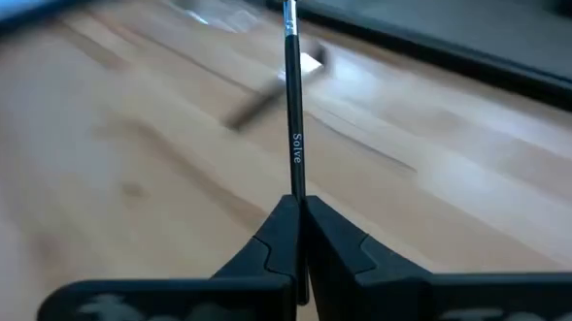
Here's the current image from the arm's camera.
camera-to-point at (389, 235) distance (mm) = 200
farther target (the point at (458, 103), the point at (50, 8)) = point at (50, 8)
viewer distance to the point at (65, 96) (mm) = 327
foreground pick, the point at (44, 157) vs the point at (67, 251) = point at (67, 251)
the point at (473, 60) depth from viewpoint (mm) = 286
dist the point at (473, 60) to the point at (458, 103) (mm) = 46
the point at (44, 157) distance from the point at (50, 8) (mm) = 322
